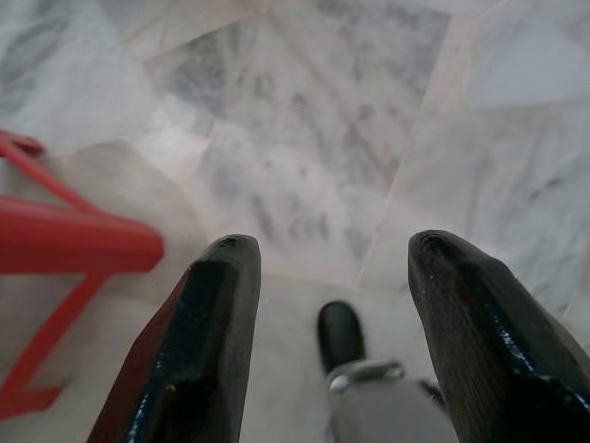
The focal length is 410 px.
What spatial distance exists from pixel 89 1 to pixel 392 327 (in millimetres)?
837

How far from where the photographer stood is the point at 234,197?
2.284ft

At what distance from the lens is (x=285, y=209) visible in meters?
0.686

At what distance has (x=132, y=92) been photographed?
2.458ft

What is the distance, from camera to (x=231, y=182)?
0.700 meters

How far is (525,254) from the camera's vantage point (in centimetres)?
65.4

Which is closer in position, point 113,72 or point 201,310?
point 201,310

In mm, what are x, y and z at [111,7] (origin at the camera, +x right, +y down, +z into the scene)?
(-358, -417, 799)

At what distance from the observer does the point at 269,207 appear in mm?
689

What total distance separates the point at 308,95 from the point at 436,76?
225mm

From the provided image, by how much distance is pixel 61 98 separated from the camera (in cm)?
77.5

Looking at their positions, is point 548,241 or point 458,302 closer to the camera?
point 458,302

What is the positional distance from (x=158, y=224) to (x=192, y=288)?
0.670 metres

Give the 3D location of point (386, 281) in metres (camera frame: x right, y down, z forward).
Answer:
(0.146, 0.096, 0.658)

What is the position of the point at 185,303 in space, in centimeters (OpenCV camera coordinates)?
(-1.7, 1.3, 6.6)

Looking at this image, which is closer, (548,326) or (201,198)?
(548,326)

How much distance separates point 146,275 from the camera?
700 millimetres

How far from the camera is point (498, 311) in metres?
0.063

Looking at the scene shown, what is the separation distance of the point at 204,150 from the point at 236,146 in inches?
2.16

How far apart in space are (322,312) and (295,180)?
221 mm

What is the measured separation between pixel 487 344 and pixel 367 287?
0.610 m
